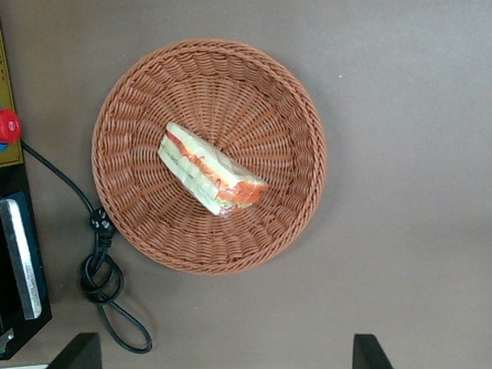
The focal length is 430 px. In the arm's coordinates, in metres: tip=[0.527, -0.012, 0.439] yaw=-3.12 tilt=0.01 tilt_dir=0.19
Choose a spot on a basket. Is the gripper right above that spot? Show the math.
Basket: pixel (287, 203)
Where the gripper would land: (254, 194)
Offset right in the image: about 0.042 m
Offset up in the image: about -0.018 m
Image right, in the arm's axes = (cos(yaw), sin(yaw)) = (cos(-3.12), sin(-3.12)) = (-1.000, -0.022)
Image up, in the arm's axes = (-sin(yaw), cos(yaw)) = (0.022, -1.000)
Move = offset right * image right + offset up * image up = 0.042 * (-1.000, -0.022) + (-0.018) * (0.022, -1.000) = (-0.042, 0.017) m
New position = tip + move = (0.527, -0.012) + (-0.042, 0.017) = (0.485, 0.005) m
Distance to move = sqrt((-0.042)^2 + 0.017^2) = 0.045 m
Lined up (within 0.02 m)? 0.045 >= 0.02, so no
